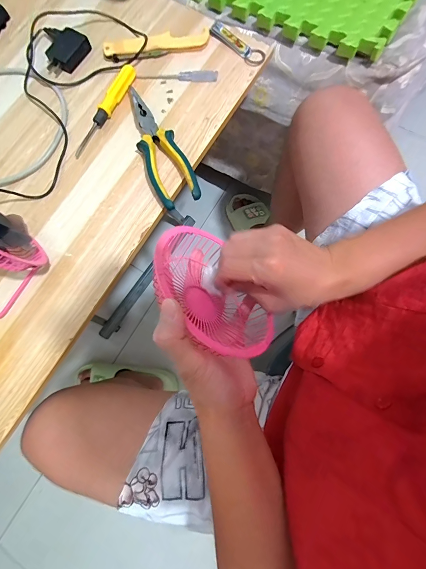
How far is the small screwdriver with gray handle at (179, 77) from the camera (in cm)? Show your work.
Edges: (136, 76), (217, 76)
Physical span parallel to the image plane ≈ 11.8 cm
Apparent span = 217 − 136 = 81 px
Focal length ≈ 290 px
Distance from the camera = focal length × physical span / apparent span = 290 × 11.8 / 81 = 42.2 cm
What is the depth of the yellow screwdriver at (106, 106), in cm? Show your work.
Edges: (132, 66), (75, 157)
Physical span parallel to the image plane ≈ 15.0 cm
Apparent span = √((132 − 75)² + (157 − 66)²) = 107 px
Distance from the camera = focal length × physical span / apparent span = 290 × 15.0 / 107 = 40.7 cm
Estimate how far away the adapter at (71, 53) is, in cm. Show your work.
Edges: (46, 50), (91, 50)
Physical span parallel to the image plane ≈ 6.6 cm
Apparent span = 91 − 46 = 45 px
Distance from the camera = focal length × physical span / apparent span = 290 × 6.6 / 45 = 42.5 cm
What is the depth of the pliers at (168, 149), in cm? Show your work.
Edges: (131, 87), (198, 200)
Physical span parallel to the image plane ≈ 17.5 cm
Apparent span = √((198 − 131)² + (200 − 87)²) = 131 px
Distance from the camera = focal length × physical span / apparent span = 290 × 17.5 / 131 = 38.7 cm
